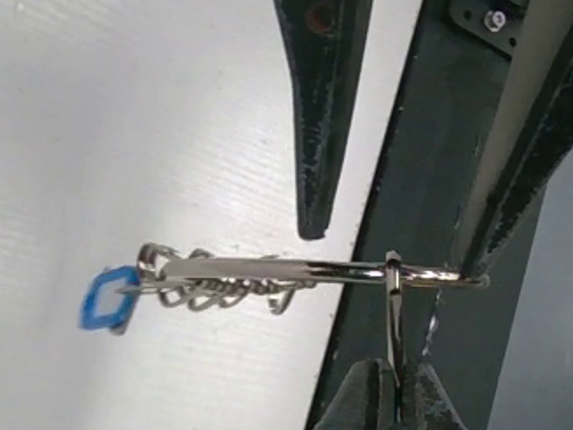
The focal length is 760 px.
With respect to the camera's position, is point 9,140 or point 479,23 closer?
point 9,140

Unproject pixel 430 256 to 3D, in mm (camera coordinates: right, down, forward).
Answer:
(93, 26, 479)

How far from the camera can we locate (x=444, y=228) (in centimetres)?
48.4

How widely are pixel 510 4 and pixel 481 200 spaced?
0.41 m

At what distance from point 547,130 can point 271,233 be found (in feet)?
1.07

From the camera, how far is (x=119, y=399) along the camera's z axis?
400mm

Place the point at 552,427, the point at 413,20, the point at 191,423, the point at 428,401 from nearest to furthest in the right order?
the point at 428,401 < the point at 191,423 < the point at 413,20 < the point at 552,427

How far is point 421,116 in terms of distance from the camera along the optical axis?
0.48m

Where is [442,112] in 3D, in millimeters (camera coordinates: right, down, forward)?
(101, -66, 487)

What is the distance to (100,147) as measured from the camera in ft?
1.32

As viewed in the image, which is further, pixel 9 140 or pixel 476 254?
pixel 9 140

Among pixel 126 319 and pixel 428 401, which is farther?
pixel 126 319

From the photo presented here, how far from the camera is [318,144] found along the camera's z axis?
0.13m

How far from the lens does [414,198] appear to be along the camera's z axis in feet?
1.56

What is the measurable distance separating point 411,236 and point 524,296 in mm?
104

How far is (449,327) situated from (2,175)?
27.2cm

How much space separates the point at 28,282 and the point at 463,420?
278 millimetres

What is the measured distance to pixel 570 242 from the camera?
1.737 ft

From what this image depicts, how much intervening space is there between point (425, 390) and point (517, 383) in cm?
41.9

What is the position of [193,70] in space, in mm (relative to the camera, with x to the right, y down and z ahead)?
(-47, -75, 424)

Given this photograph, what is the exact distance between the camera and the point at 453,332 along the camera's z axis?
48.4cm

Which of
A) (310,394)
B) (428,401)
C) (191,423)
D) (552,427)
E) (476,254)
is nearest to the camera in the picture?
(428,401)

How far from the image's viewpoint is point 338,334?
0.45 metres
